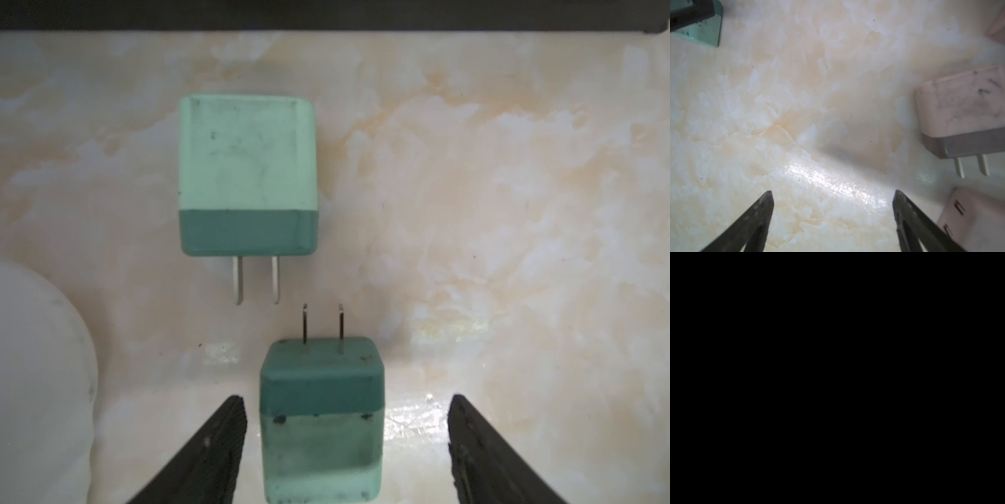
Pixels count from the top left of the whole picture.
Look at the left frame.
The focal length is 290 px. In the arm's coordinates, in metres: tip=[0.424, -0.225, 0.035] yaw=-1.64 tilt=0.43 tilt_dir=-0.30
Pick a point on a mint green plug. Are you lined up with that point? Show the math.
Mint green plug: pixel (321, 422)
Going straight down, the gripper lands at: (350, 413)
Gap right in the picture ≈ -0.009 m
Gap up in the picture ≈ -0.001 m
Picture right, in the arm's axes = (cos(yaw), sin(yaw)) = (cos(-1.64), sin(-1.64)) = (-0.069, -0.998)
Picture up, in the arm's axes = (-sin(yaw), cos(yaw)) = (0.998, -0.069)
Move = gap right × picture right + gap up × picture up = -0.009 × (-0.069, -0.998) + (-0.001) × (0.998, -0.069) = (0.000, 0.009) m
New position = tip + move = (0.424, -0.225) + (0.000, 0.009) = (0.424, -0.216) m
Distance to move = √(0.000² + 0.009²) = 0.009 m
Lined up (within 0.02 m)? 0.009 < 0.02, so yes
